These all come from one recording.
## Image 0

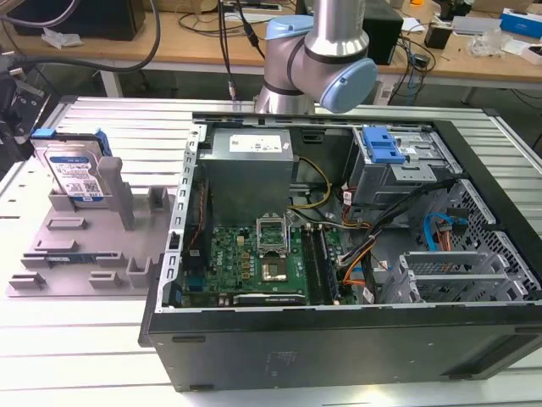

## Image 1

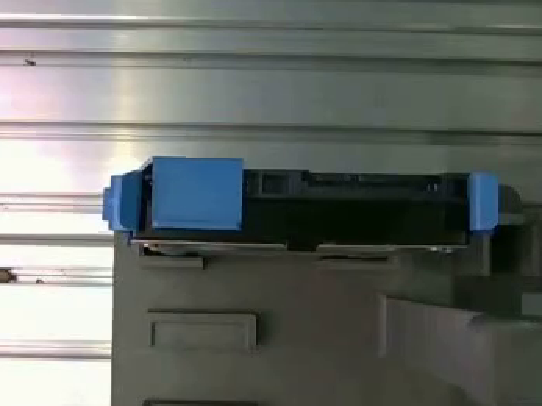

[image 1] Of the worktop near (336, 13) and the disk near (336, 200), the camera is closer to the disk.
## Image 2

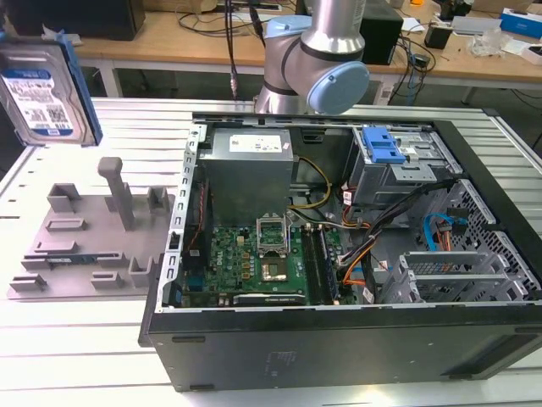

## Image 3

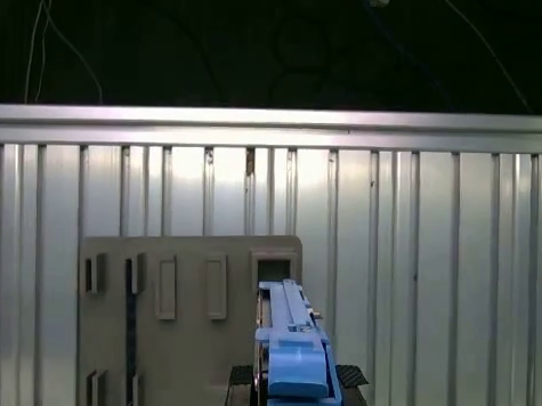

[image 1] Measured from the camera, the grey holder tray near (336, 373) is 326 millimeters away.
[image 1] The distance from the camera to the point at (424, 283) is 337 millimeters.
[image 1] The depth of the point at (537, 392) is 198 millimeters.
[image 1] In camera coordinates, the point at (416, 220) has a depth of 187 millimeters.
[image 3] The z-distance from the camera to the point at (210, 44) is 1254 millimeters.
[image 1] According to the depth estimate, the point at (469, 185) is 185 millimeters from the camera.
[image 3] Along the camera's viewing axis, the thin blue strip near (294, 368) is 131 millimeters out.
